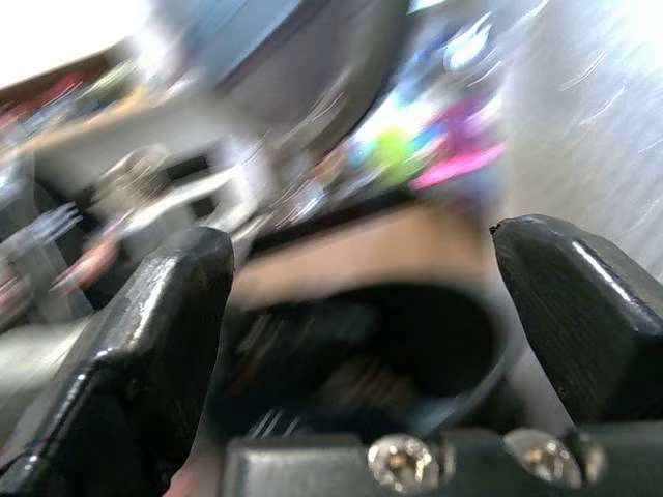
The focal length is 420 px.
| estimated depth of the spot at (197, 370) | 75 mm |
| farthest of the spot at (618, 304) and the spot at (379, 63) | the spot at (379, 63) |
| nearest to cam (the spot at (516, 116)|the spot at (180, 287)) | the spot at (180, 287) |
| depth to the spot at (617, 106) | 160 mm |
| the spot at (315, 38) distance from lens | 338 mm |
